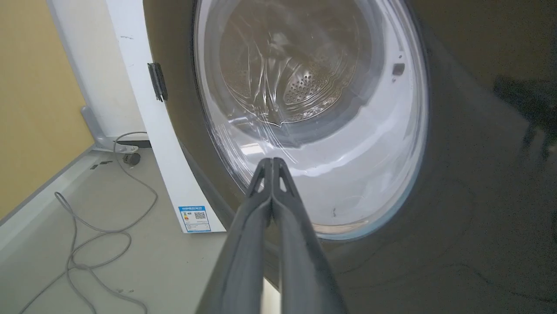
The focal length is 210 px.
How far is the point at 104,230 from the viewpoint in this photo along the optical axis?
66.1 centimetres

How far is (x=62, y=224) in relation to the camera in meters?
0.678

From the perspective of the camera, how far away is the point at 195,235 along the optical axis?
0.645m

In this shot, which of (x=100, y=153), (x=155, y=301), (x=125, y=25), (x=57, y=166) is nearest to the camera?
(x=125, y=25)

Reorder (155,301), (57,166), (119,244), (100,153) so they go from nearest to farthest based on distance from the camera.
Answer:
(155,301) → (119,244) → (57,166) → (100,153)

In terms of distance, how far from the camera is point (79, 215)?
2.329 feet

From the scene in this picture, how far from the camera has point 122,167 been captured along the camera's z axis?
91.9cm

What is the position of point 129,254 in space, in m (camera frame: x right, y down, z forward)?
(-0.418, 0.295, 0.594)

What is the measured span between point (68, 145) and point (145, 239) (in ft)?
1.800

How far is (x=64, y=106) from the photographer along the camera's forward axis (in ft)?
2.575

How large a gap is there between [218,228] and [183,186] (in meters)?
0.176

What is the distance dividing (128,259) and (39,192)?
1.524 feet

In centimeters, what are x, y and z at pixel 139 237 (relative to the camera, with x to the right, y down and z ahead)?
(-41.7, 26.4, 64.0)

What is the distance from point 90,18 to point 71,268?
2.751ft

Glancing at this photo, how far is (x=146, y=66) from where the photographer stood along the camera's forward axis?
0.362 meters

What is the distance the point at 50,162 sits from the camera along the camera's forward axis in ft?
2.428

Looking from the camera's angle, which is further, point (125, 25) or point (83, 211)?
point (83, 211)

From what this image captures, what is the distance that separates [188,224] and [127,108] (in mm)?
667

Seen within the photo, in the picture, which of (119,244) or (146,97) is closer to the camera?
(146,97)

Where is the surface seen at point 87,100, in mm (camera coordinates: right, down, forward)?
(-812, -222, 892)

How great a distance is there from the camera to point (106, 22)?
2.459 ft

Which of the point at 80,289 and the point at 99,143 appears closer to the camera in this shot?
the point at 80,289

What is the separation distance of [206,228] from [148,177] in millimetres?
431
